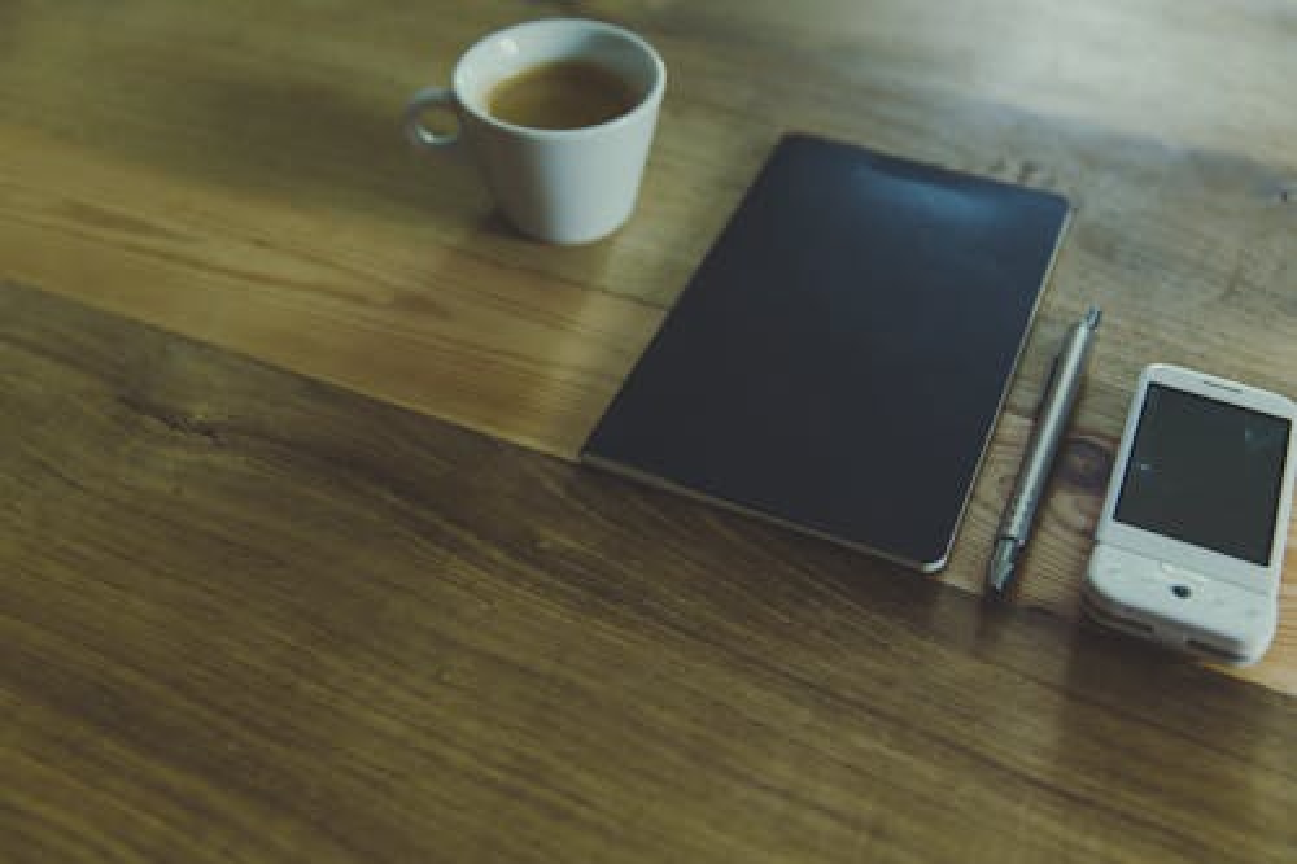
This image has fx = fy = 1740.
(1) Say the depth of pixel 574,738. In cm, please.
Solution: 54.8 cm
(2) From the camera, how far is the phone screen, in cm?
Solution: 57.9 cm
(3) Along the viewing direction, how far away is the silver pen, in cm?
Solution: 60.3 cm
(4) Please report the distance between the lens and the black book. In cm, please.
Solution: 63.8 cm
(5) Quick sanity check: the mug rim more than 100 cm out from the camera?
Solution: no
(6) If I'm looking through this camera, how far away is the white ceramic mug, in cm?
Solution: 65.3 cm
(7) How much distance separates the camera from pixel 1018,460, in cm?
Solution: 61.0 cm
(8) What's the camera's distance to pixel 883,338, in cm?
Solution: 64.2 cm
